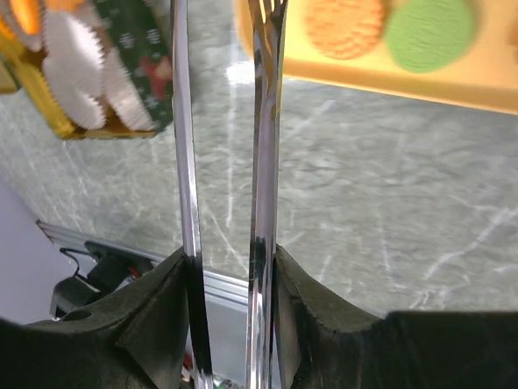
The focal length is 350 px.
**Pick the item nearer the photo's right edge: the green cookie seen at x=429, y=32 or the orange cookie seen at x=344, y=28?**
The green cookie

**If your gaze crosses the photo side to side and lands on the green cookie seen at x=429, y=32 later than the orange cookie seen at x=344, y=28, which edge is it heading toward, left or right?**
Right

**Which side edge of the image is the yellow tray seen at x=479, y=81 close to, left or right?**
Right

